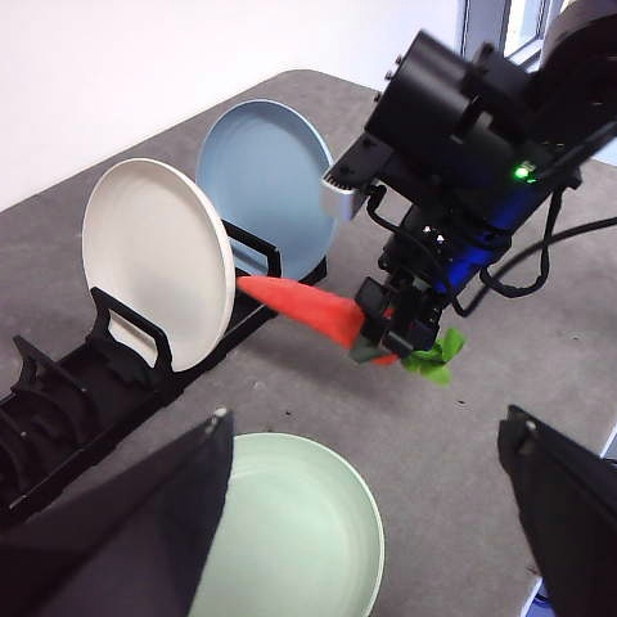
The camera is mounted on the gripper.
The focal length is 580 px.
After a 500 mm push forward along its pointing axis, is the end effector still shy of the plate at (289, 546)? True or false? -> False.
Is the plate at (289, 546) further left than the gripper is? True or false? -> True.
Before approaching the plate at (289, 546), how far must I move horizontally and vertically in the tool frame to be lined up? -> 63 mm to the left, 265 mm down.
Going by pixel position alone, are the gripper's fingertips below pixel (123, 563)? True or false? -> False.
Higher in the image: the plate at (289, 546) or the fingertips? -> The fingertips.
